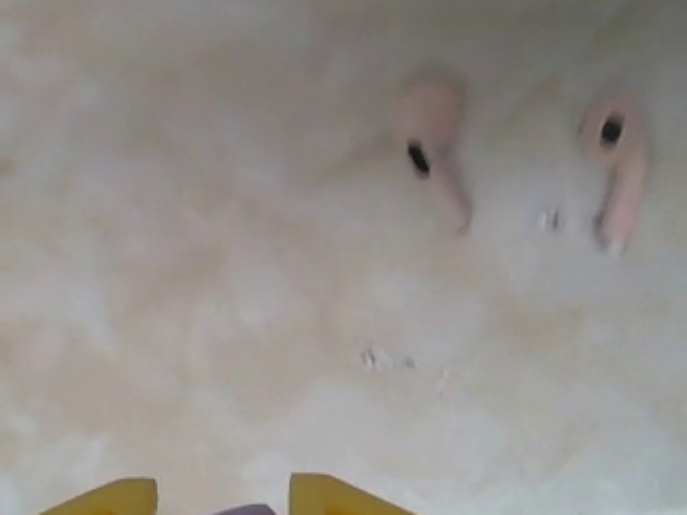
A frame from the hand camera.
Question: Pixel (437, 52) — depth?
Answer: 0.192 m.

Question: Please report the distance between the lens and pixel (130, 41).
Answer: 0.200 m.

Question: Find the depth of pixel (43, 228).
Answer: 0.208 m.

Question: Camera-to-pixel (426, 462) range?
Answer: 0.201 m.

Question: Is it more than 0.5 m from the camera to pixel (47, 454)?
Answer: Nope.

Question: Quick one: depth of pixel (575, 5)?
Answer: 0.187 m.

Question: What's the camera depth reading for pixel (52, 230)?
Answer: 0.208 m.

